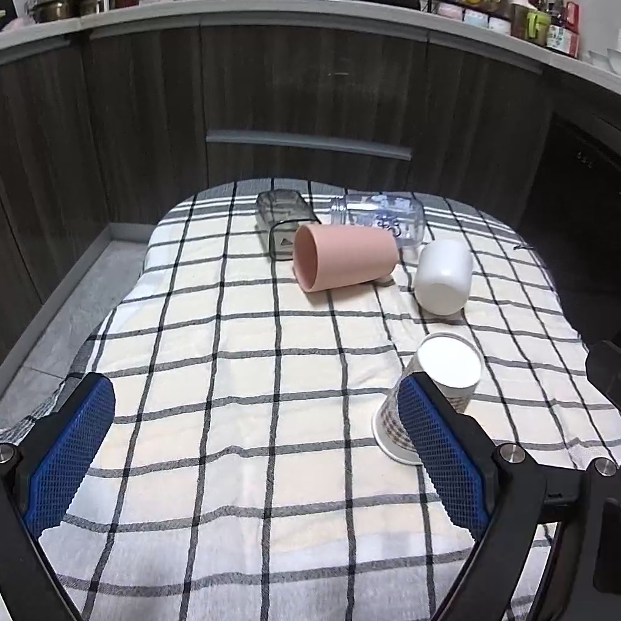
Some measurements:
If a tool must reach the pink cup seen at [333, 257] from the side not facing the white cup seen at [445, 265], is that left or right, from the camera's view?

Left

Suppose a gust pushed the pink cup seen at [333, 257] leftward in the camera's view. Would that bring it nearer to the white cup seen at [445, 265] side to side?

No

